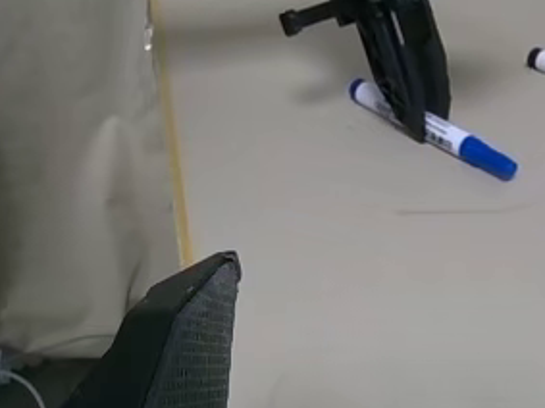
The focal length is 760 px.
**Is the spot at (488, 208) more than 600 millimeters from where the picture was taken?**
no

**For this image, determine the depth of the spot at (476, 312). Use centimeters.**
around 29.0 centimeters

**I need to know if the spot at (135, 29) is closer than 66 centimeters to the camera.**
no

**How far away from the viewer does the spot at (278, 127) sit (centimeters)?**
around 42.1 centimeters

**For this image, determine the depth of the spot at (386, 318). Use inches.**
around 11.4 inches

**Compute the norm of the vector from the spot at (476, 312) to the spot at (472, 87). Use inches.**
around 8.4 inches

